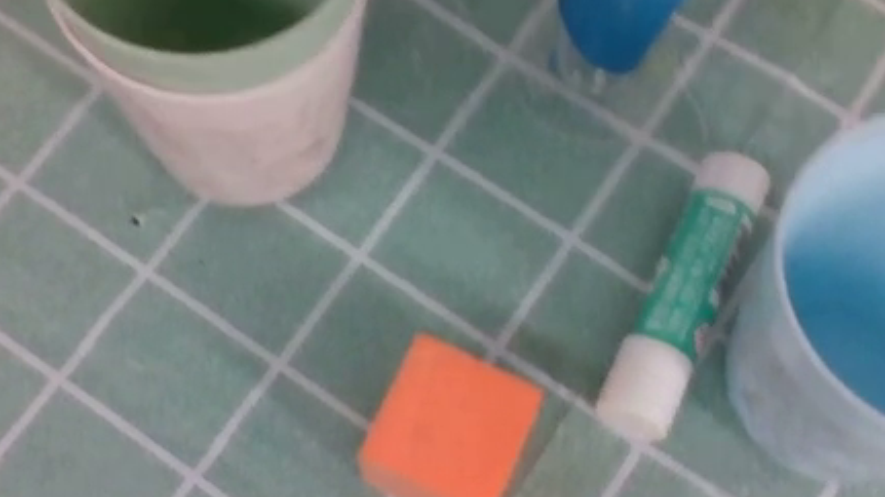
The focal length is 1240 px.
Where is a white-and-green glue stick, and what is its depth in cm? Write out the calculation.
Location: (682, 296)
Endpoints: (622, 439), (743, 157)
Apparent size = sqrt((743 - 622)^2 + (439 - 157)^2) = 307 px
Real size: about 9.3 cm
Depth = focal length * real size / apparent size = 1240 * 9.3 / 307 = 37.6 cm
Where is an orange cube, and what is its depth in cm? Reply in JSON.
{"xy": [450, 436], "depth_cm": 32.2}
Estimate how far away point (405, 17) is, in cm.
40.4
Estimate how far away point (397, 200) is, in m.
0.38
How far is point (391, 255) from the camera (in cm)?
37.8
